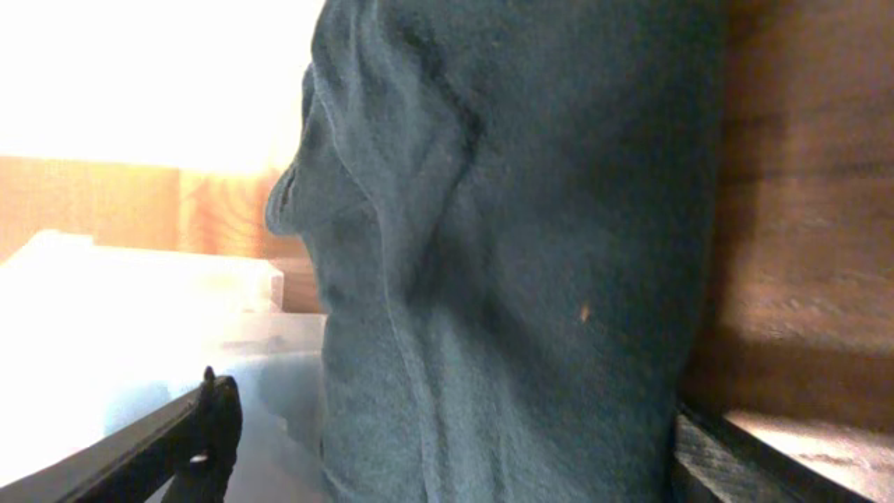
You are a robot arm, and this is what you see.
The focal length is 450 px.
left or right from the jaws to the black garment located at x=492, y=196: right
the black garment approach depth from the gripper tips: 0.026m
Up/down (gripper camera) from the tool axis to the black garment: up
